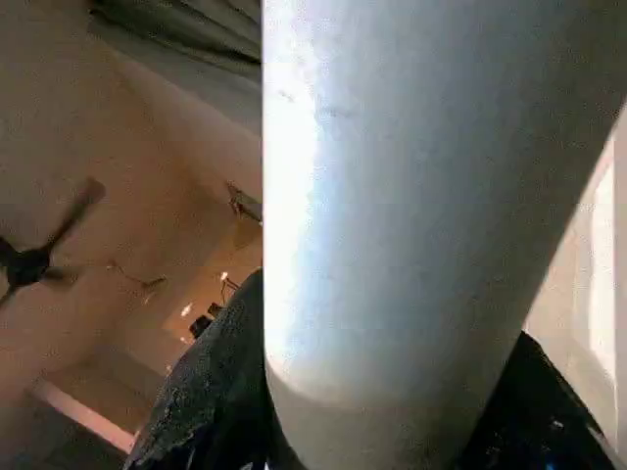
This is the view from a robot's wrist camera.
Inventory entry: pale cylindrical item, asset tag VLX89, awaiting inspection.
### From this vantage point, how far off is the point located at (392, 196) in millimetres? No need to be exact.
Close to 46 millimeters.

### What's the depth to the surface at (231, 393) in millimetres? No need to be exact.
Around 61 millimeters.

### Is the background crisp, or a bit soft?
Soft and rather grainy

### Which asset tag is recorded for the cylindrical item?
VLX89

### Would the surface at (349, 443) be more than 80 millimeters from the camera in this shot?
no

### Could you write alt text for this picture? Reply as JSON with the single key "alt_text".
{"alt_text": "A smooth, pale silvery cylinder fills the middle of a tilted indoor view, with dark shapes below it and a ceiling fan at the left."}

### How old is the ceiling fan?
Can't tell from the photo

